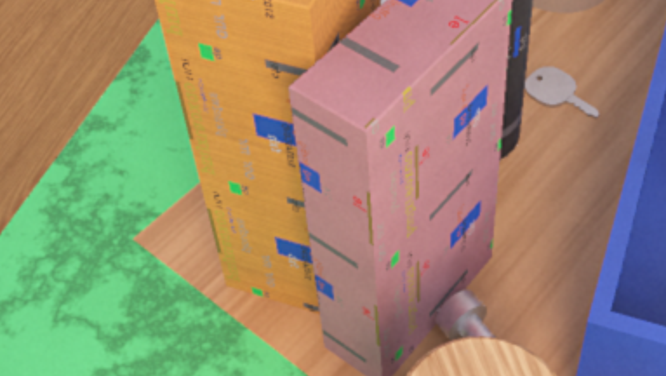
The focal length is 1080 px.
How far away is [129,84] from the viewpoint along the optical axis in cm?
63.8

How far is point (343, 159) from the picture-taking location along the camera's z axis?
1.274 ft

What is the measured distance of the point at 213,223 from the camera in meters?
0.506

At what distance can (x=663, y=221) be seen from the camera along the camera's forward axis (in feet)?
1.803

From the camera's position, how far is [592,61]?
24.61 inches

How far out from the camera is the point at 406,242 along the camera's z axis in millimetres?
443

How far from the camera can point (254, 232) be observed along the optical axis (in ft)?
1.633

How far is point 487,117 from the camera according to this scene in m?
0.448

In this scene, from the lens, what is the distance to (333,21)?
0.396 m
